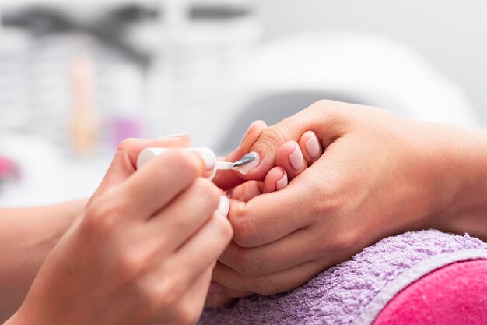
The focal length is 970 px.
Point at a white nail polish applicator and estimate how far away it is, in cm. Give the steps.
Location: (201, 151)
Endpoints: (138, 154), (252, 160)
Span in pixels = sqrt((252 - 138)^2 + (160 - 154)^2) = 114 px
True span ≈ 6.3 cm
Distance = focal length * true span / span in pixels = 970 * 6.3 / 114 = 53.6 cm
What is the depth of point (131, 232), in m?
0.482
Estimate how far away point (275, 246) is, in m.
0.576
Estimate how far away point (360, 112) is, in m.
0.615
